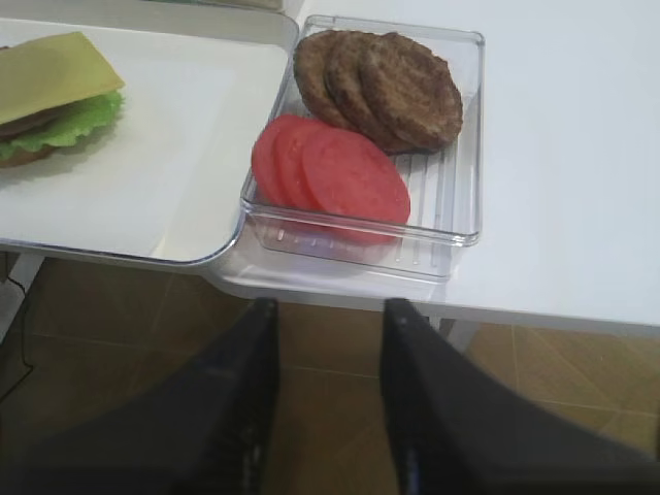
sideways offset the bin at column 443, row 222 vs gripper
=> right: 0.075 m
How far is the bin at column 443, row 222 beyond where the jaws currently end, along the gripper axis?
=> 0.206 m
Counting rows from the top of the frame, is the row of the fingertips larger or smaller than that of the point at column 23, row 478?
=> smaller
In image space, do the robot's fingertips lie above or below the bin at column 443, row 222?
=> below
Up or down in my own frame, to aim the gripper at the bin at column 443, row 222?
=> down
